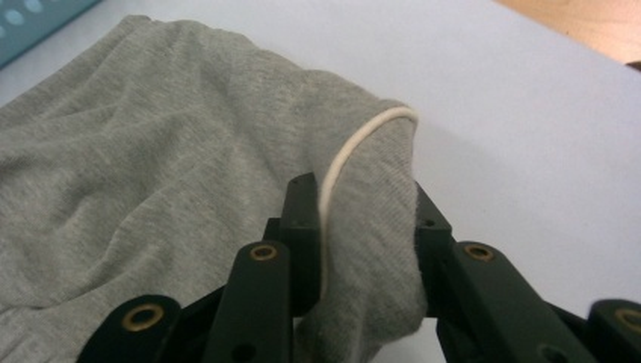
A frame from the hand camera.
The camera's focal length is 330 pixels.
1. I need to know which is nearer the camera, the spot at pixel (97, 29) or the spot at pixel (599, 132).
Going with the spot at pixel (599, 132).
2. Please report the distance between the lens and the basket at (38, 18).
Roughly 0.234 m from the viewpoint.
3. Which object lies further away from the lens, the spot at pixel (507, 220) or the spot at pixel (95, 37)?
Farther: the spot at pixel (95, 37)
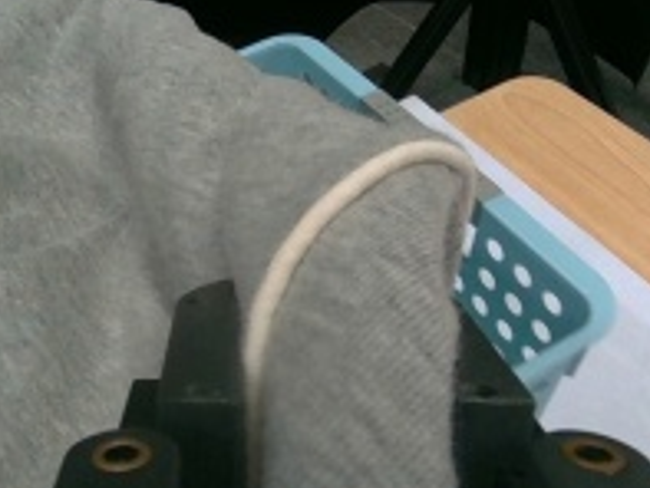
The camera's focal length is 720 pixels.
4. I need to know which is nearer the camera, the spot at pixel (493, 130) or the spot at pixel (549, 380).
Going with the spot at pixel (549, 380).
5. Please report the distance between the lens and the spot at pixel (275, 324).
Roughly 0.089 m from the viewpoint.
6. Which object lies further away from the lens, the spot at pixel (476, 103) or the spot at pixel (265, 403)?
Farther: the spot at pixel (476, 103)
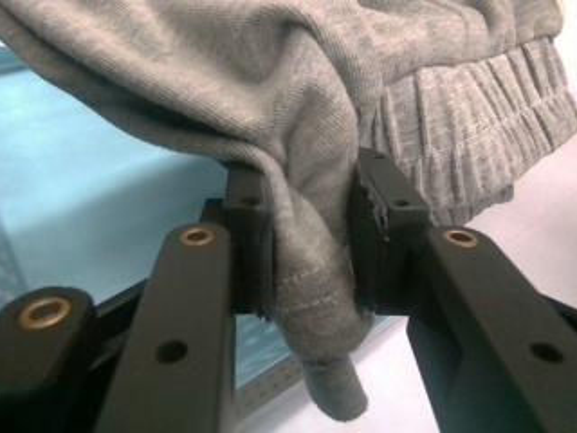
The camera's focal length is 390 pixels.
7. I need to know which is nearer the camera, the spot at pixel (265, 152) or the basket floor at (69, 208).
Going with the spot at pixel (265, 152).
8. Please report the distance between the lens and the garment at (305, 271).
Roughly 0.089 m from the viewpoint.
9. Which object lies further away from the lens, the spot at pixel (246, 383) or the spot at pixel (233, 105)?
Farther: the spot at pixel (246, 383)
